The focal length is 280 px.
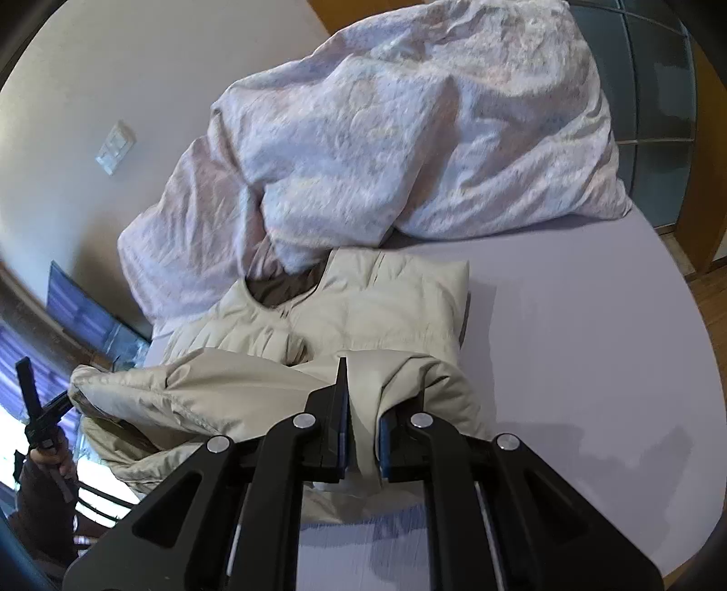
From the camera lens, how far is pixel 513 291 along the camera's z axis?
0.834ft

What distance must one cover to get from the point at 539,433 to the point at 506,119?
0.316 metres

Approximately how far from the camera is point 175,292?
1.750 ft

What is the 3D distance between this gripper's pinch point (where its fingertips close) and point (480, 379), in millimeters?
137

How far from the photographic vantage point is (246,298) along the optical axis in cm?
43.8

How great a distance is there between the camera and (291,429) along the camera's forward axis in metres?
0.073

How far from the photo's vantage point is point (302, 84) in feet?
0.885

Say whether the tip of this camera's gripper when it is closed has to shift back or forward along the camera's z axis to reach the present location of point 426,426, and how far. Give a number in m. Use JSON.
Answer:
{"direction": "back", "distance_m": 0.055}

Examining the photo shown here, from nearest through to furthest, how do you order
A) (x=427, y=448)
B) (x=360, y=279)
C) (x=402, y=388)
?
(x=427, y=448) → (x=402, y=388) → (x=360, y=279)

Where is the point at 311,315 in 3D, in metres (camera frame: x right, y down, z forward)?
(-0.064, 0.020, 0.336)

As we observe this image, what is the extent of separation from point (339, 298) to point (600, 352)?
0.928 ft

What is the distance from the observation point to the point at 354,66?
0.244 metres

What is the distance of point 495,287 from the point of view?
0.268 meters

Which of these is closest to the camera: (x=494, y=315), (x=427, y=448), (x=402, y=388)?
(x=427, y=448)

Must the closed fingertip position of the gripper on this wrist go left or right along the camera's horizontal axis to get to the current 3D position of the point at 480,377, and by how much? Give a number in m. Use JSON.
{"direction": "right", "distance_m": 0.098}

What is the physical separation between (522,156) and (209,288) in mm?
574

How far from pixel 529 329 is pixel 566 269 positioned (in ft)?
0.282

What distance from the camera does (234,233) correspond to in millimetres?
439

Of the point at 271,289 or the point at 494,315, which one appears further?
the point at 271,289

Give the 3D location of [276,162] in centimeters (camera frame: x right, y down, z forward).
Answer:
(-12.7, -19.8, 36.1)

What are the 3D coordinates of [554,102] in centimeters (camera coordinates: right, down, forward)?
(23.0, -23.8, 21.9)

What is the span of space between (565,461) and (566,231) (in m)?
0.252

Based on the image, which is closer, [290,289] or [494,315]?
[494,315]

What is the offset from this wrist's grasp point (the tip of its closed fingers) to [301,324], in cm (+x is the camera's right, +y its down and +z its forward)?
(-7.7, -0.5, 20.7)

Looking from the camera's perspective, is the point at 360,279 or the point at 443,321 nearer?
the point at 443,321

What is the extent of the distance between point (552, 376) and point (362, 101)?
0.336 metres

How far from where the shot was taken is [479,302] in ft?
0.875
